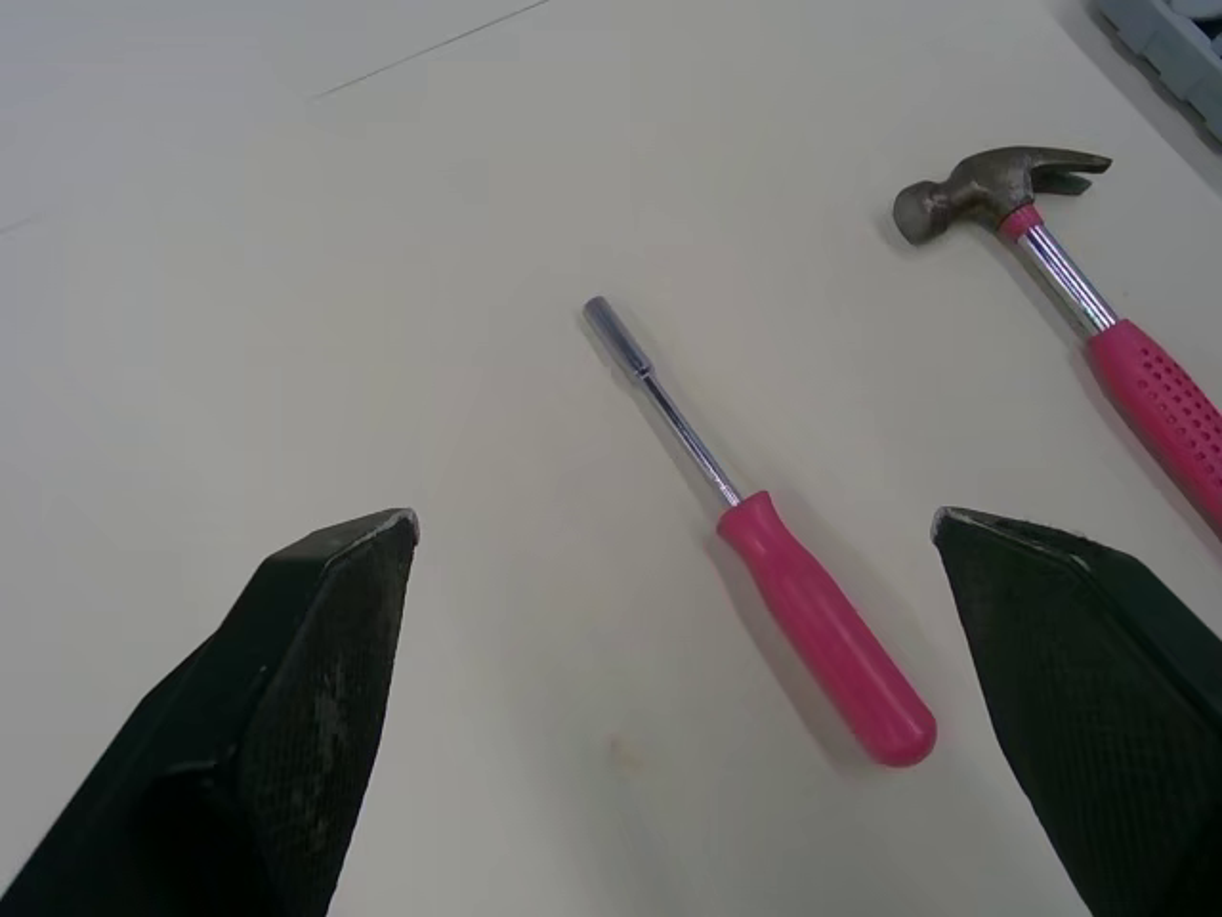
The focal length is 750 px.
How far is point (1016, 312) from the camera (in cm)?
26.2
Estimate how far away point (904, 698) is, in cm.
20.1
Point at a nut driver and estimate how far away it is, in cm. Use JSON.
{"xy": [764, 545], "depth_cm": 21.9}
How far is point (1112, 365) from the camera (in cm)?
24.7
